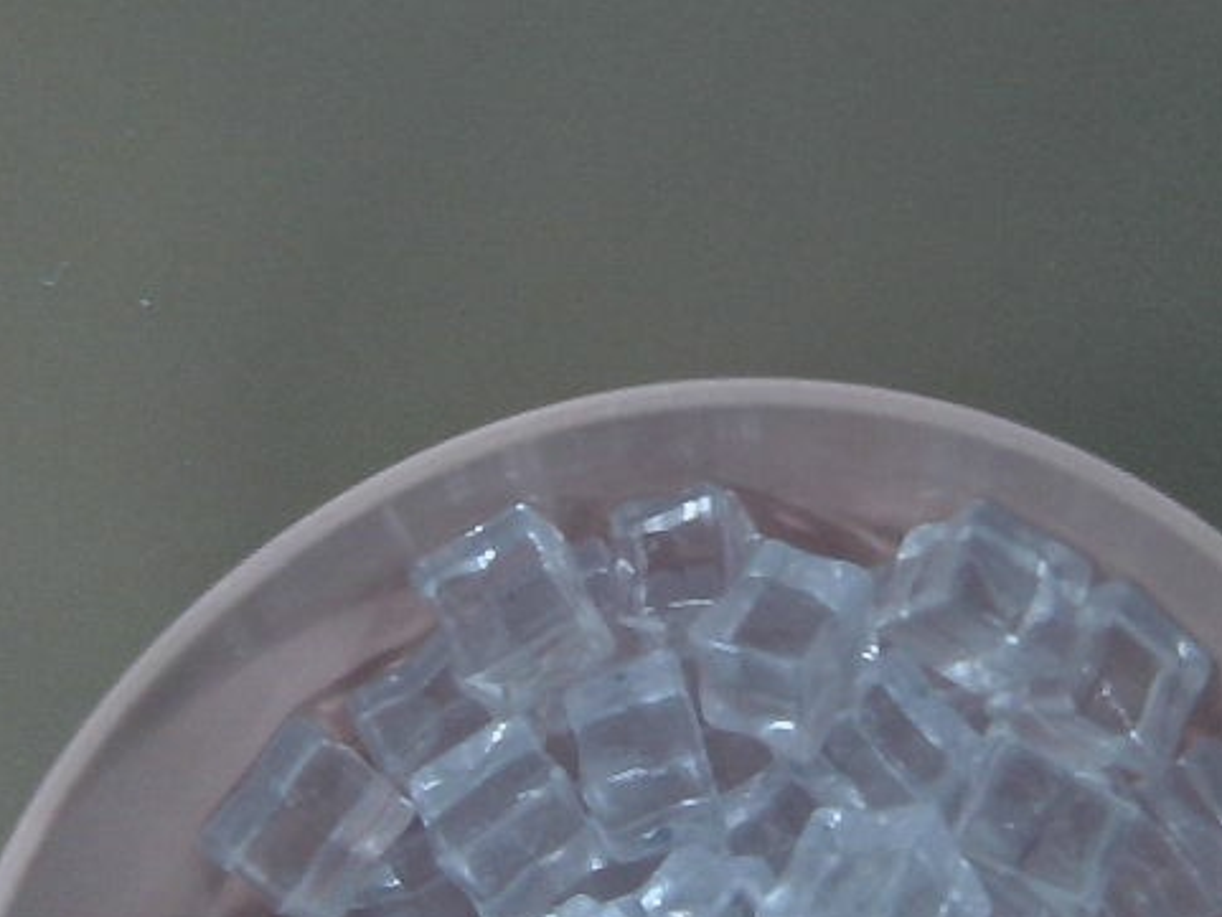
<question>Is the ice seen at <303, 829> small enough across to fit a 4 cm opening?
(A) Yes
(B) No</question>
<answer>A</answer>
